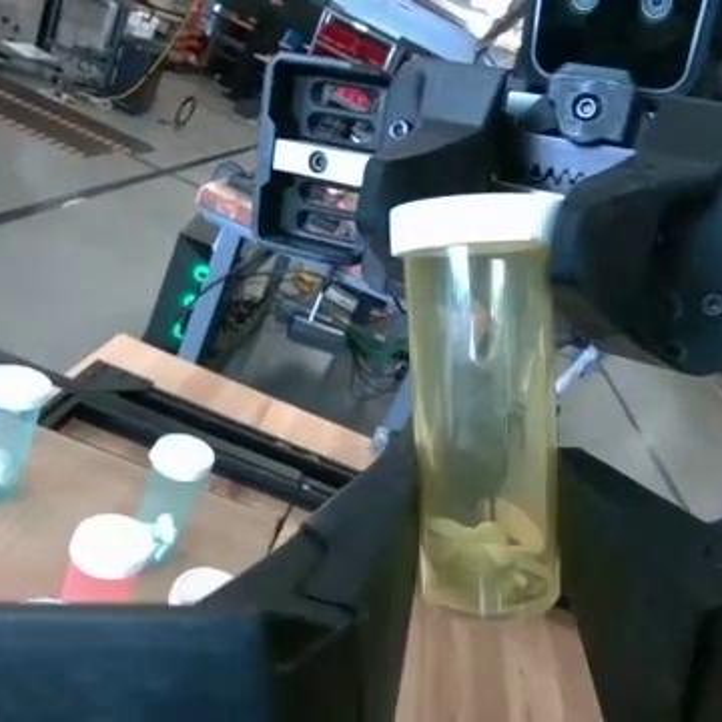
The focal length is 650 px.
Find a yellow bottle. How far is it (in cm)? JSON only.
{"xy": [480, 402], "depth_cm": 9.7}
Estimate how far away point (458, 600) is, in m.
0.099
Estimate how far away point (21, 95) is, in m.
4.375
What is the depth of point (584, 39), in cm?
18.9
